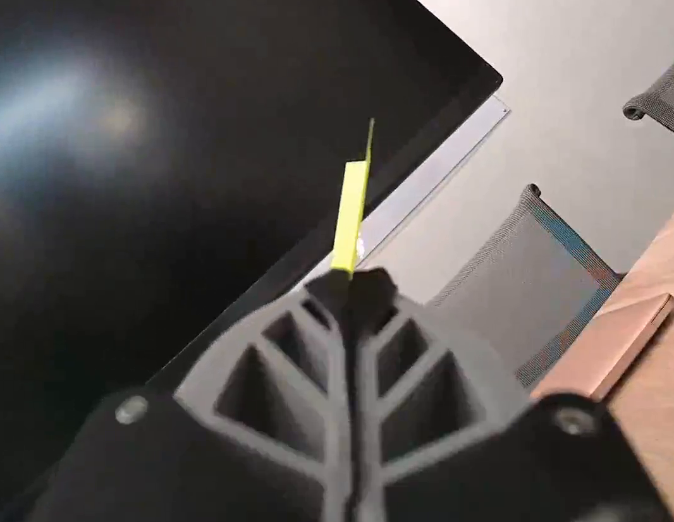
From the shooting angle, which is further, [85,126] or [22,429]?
[85,126]

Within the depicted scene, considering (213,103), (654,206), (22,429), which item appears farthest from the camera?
(654,206)

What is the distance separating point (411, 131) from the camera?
359 mm

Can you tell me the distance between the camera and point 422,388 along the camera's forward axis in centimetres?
8.9

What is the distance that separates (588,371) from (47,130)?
0.47 metres

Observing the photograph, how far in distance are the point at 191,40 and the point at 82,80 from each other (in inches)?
2.65

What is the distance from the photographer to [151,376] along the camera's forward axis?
309mm

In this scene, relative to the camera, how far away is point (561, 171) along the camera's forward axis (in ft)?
8.34

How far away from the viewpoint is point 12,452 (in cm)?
29.2

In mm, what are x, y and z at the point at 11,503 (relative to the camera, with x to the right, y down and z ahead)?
(-149, 116, 287)

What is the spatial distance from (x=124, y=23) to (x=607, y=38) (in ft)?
7.47

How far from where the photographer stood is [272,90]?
352 mm

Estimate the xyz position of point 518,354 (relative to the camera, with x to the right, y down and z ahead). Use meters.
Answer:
(0.383, 0.206, 1.332)

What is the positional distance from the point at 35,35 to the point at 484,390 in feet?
1.15

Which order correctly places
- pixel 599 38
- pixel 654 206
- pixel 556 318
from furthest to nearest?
pixel 654 206 → pixel 599 38 → pixel 556 318

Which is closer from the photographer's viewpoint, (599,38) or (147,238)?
(147,238)

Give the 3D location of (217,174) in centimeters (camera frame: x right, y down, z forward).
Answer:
(-6.6, -4.5, 33.6)

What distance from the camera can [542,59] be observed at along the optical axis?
2.52m

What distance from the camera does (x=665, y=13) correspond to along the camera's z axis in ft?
6.21

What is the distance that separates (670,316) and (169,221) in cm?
42.1

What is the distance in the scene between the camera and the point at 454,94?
0.37 meters

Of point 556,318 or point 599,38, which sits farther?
point 599,38
